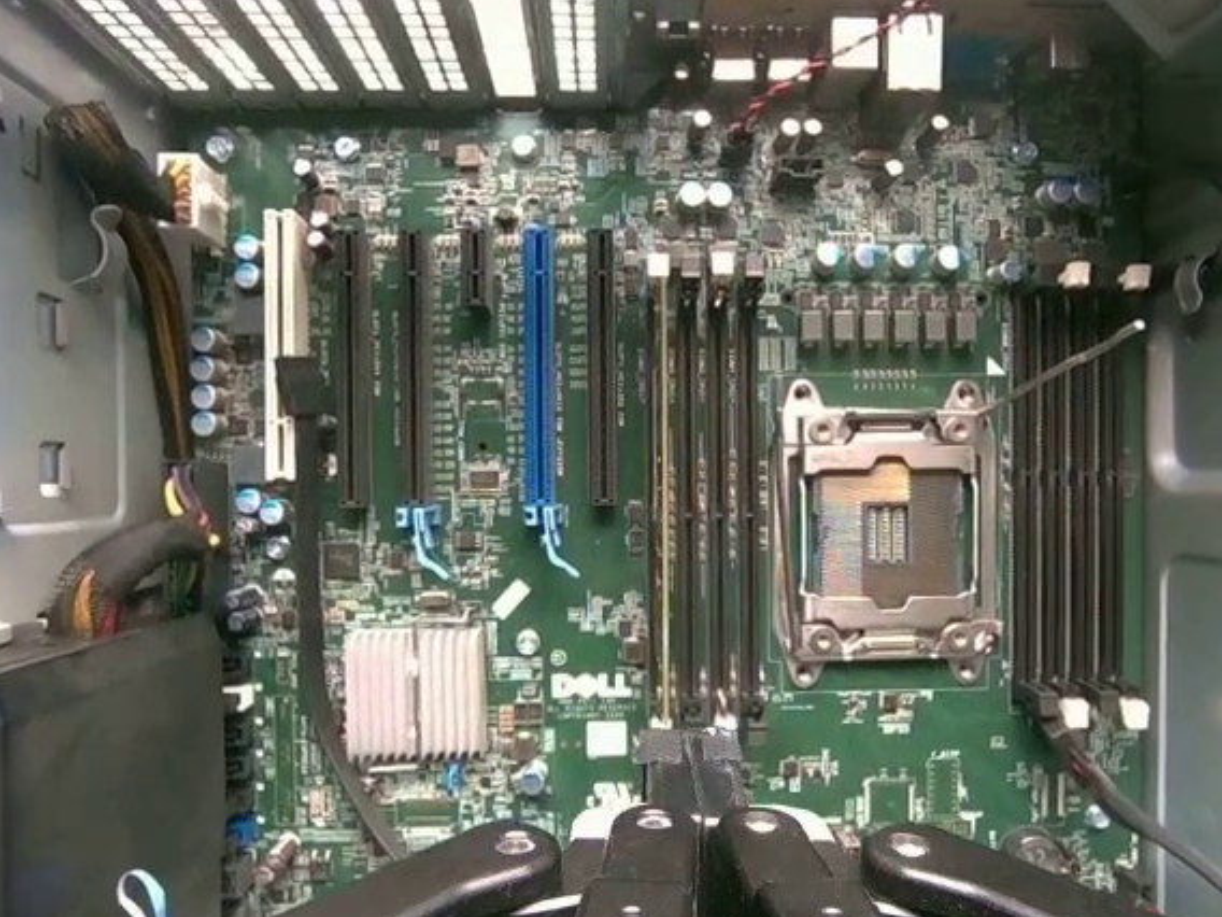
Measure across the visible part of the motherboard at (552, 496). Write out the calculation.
True size ≈ 30.2 cm
Edge pixels: (237, 506), (1136, 478)
Size in the image = √((1136 - 237)² + (506 - 478)²) = 899 px
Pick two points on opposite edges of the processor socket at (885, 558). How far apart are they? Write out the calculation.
True size ≈ 8.4 cm
Edge pixels: (884, 411), (887, 660)
Size in the image = √((887 - 884)² + (660 - 411)²) = 249 px
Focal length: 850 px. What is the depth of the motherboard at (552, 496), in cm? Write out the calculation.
Distance = focal length · true size / size in the image = 850 · 30.2 / 899 = 28.6 cm
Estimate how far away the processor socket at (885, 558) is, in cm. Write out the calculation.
Distance = focal length · true size / size in the image = 850 · 8.4 / 249 = 28.7 cm
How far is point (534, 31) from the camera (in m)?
0.23
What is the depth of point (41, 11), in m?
0.22
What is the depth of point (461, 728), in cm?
27.5
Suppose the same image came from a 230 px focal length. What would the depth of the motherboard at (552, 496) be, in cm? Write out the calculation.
Distance = focal length · true size / size in the image = 230 · 30.2 / 899 = 7.7 cm
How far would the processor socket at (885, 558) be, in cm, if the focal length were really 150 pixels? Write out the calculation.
Distance = focal length · true size / size in the image = 150 · 8.4 / 249 = 5.1 cm
